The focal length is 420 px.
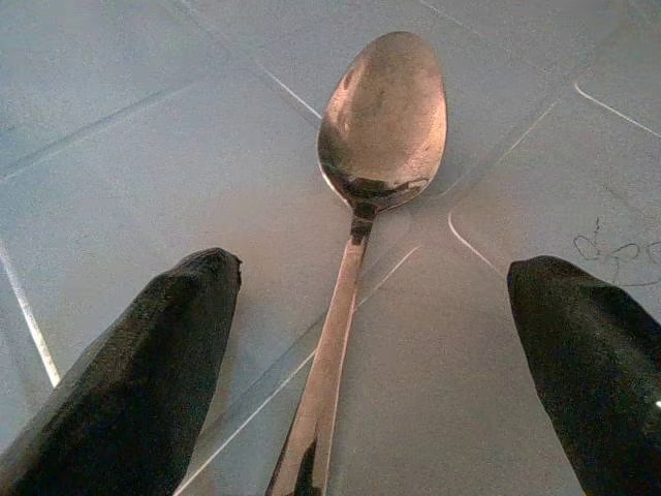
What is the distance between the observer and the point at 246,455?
9.1 centimetres

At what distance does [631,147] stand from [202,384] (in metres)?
0.177

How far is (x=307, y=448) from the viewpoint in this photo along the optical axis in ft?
0.283

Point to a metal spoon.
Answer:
[382, 115]

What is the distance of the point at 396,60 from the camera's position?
115mm

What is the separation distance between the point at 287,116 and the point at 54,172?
0.082 m

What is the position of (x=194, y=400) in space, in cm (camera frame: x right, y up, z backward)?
(-2.4, -2.8, -7.4)

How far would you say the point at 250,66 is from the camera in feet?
0.579

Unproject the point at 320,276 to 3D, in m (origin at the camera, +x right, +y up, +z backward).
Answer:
(-0.003, -0.010, -0.117)

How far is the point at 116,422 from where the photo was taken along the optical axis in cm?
5.6

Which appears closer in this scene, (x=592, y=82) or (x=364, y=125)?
(x=364, y=125)

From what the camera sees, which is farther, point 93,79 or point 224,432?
point 93,79

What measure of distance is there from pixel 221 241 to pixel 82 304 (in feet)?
0.129

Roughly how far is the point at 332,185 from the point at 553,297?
0.064 metres

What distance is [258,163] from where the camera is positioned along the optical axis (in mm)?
141

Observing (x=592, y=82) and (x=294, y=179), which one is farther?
(x=592, y=82)

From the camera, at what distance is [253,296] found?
111 mm

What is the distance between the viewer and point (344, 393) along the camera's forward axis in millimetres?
101
